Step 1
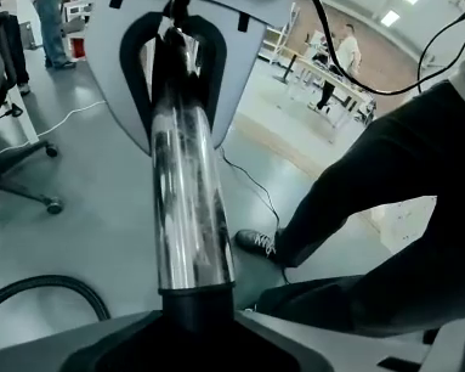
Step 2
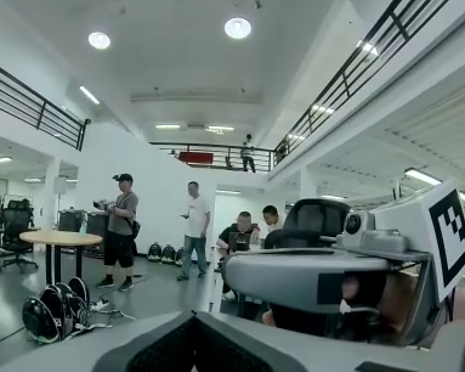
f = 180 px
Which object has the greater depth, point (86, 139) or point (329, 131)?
point (86, 139)
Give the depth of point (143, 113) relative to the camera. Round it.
approx. 696 cm
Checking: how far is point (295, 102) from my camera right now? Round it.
approx. 526 cm
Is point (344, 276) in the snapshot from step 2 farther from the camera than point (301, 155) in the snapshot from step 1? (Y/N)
N
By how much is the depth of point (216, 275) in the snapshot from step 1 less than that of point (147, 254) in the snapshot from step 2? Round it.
379 cm
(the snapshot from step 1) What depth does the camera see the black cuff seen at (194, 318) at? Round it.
approx. 7 cm
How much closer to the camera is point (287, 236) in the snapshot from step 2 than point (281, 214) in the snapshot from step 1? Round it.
15 cm
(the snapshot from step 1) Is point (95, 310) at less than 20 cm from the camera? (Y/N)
N
